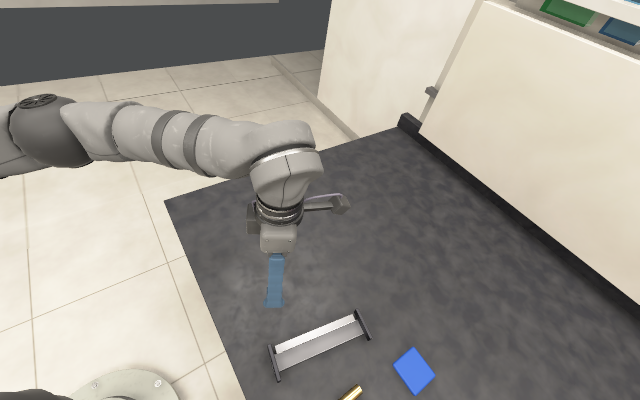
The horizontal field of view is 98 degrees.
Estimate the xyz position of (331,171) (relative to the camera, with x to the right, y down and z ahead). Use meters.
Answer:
(0.041, -0.101, 0.988)

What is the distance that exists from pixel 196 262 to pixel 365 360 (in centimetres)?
45.8

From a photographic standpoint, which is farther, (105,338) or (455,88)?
(105,338)

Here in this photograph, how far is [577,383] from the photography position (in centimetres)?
64.4

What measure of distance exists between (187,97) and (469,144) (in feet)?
8.545

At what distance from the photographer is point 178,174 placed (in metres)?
2.042

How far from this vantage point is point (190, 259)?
2.293 ft

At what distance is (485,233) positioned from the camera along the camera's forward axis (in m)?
0.905

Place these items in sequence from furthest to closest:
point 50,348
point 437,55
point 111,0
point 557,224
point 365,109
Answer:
point 111,0
point 365,109
point 437,55
point 50,348
point 557,224

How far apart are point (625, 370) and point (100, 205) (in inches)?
95.69

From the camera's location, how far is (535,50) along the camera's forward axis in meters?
0.735

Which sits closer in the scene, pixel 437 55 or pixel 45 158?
pixel 45 158

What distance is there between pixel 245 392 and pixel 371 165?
0.784 meters

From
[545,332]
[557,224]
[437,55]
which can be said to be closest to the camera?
[545,332]

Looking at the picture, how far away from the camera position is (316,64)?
3587 millimetres

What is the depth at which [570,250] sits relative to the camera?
2.710ft

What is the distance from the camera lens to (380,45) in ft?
6.562

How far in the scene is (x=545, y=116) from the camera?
2.511 ft

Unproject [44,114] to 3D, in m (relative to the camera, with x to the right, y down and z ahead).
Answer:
(-0.347, -0.108, 0.353)

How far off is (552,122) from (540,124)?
0.090 ft

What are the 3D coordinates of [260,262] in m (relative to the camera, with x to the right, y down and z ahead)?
(-0.153, 0.161, 0.722)

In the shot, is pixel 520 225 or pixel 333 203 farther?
pixel 520 225

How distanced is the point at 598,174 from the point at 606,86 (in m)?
0.214
